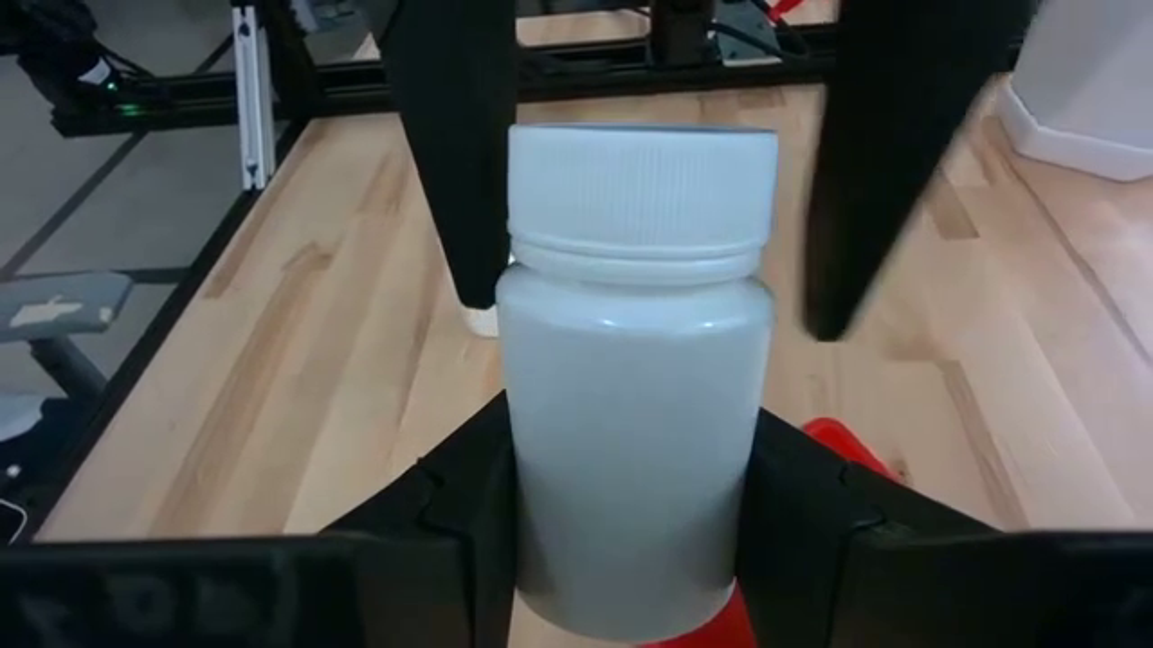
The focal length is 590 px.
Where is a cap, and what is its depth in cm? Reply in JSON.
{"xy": [638, 191], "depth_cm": 6.2}
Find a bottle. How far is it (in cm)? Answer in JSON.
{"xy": [635, 303], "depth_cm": 6.6}
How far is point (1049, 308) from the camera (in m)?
0.330
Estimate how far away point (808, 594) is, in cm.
6.9
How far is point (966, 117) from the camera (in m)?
0.066
